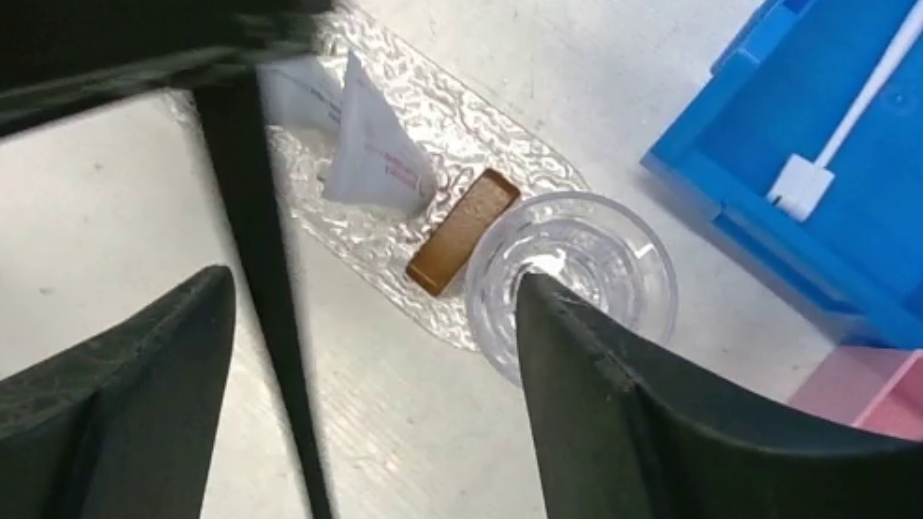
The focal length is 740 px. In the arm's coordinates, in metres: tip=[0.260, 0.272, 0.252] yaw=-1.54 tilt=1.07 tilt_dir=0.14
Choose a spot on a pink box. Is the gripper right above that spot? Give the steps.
Pink box: pixel (880, 390)
Going straight down, the gripper lands at: (458, 314)
Error right in the image ~ 0.165 m
Error up in the image ~ -0.031 m
Image right, in the arm's axes = (cos(yaw), sin(yaw)) = (cos(-1.54), sin(-1.54)) = (0.031, -1.000)
Image up, in the arm's axes = (-sin(yaw), cos(yaw)) = (1.000, 0.031)
Move = error right * image right + error up * image up = 0.165 * (0.031, -1.000) + (-0.031) * (1.000, 0.031) = (-0.026, -0.166) m
Target = tip + move = (0.260, 0.272) + (-0.026, -0.166) = (0.234, 0.106) m
Distance to move = sqrt((-0.026)**2 + (-0.166)**2) = 0.168 m
Lined up (within 0.02 m)? 0.168 >= 0.02, so no
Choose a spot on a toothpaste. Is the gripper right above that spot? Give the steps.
Toothpaste: pixel (380, 169)
Going straight down, the gripper lands at: (458, 314)
Error right in the image ~ -0.021 m
Error up in the image ~ 0.050 m
Image right, in the arm's axes = (cos(yaw), sin(yaw)) = (cos(-1.54), sin(-1.54)) = (0.031, -1.000)
Image up, in the arm's axes = (-sin(yaw), cos(yaw)) = (1.000, 0.031)
Move = error right * image right + error up * image up = -0.021 * (0.031, -1.000) + 0.050 * (1.000, 0.031) = (0.049, 0.023) m
Target = tip + move = (0.260, 0.272) + (0.049, 0.023) = (0.309, 0.295) m
Distance to move = sqrt(0.049**2 + 0.023**2) = 0.054 m
Lined up (within 0.02 m)? 0.054 >= 0.02, so no
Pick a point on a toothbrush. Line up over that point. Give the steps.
Toothbrush: pixel (805, 180)
Going straight down, the gripper lands at: (458, 314)
Error right in the image ~ 0.163 m
Error up in the image ~ 0.064 m
Image right, in the arm's axes = (cos(yaw), sin(yaw)) = (cos(-1.54), sin(-1.54)) = (0.031, -1.000)
Image up, in the arm's axes = (-sin(yaw), cos(yaw)) = (1.000, 0.031)
Move = error right * image right + error up * image up = 0.163 * (0.031, -1.000) + 0.064 * (1.000, 0.031) = (0.069, -0.161) m
Target = tip + move = (0.260, 0.272) + (0.069, -0.161) = (0.329, 0.111) m
Distance to move = sqrt(0.069**2 + (-0.161)**2) = 0.175 m
Lined up to begin with (within 0.02 m)? 0.175 >= 0.02, so no
